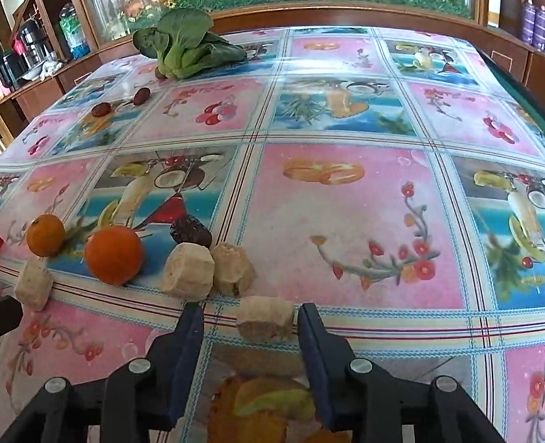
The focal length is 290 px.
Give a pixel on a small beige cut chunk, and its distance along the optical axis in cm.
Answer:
(266, 317), 10.9 cm

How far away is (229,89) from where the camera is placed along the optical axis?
0.304 m

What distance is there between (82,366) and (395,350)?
0.153 metres

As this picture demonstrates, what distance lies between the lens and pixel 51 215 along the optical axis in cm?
16.8

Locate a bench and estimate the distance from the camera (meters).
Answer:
[349, 217], 0.163 meters

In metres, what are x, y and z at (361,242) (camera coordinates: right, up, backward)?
(0.048, -0.011, -0.151)

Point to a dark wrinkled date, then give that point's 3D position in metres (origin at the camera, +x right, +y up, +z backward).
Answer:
(191, 230), at (-0.043, -0.005, -0.151)

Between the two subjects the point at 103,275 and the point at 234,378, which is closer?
the point at 234,378

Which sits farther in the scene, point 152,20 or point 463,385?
point 152,20

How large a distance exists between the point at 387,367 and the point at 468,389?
4.3 centimetres

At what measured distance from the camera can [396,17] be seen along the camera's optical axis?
86.7 cm

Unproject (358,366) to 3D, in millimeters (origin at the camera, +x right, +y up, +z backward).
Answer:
(25, -41, -74)

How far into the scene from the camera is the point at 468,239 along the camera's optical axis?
14.3 cm

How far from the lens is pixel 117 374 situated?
0.065 meters

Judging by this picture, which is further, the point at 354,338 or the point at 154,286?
the point at 154,286

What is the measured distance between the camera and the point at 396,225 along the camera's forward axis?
15.6cm

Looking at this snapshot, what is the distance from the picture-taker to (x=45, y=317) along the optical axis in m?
0.135

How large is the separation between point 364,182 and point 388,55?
288 mm

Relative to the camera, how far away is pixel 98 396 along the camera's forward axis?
61 mm

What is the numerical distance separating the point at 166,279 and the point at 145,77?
40.9 centimetres
